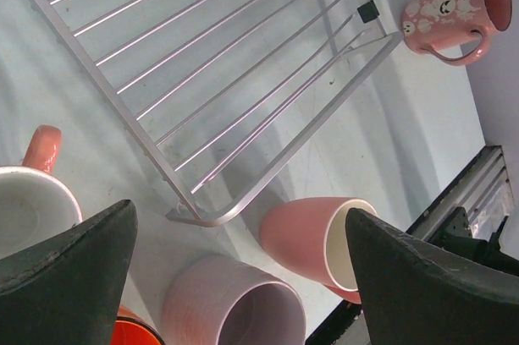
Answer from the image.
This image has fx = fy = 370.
The gripper must shift which way to line up with the pink cup at (302, 233), left or right? Tell me briefly. Answer: Should be right.
How far across, left or right, is the mauve cup at (250, 333) from the jaws? Tell me briefly. Answer: Something like 0.3 inches to the right.
gripper pushed 2 inches where it points... still short of the mauve cup at (250, 333)? Yes or no? Answer: No
how far is the pink cup at (302, 233) in front of gripper along the direction its pointing
Tell me briefly. Answer: Around 3.2 inches forward.
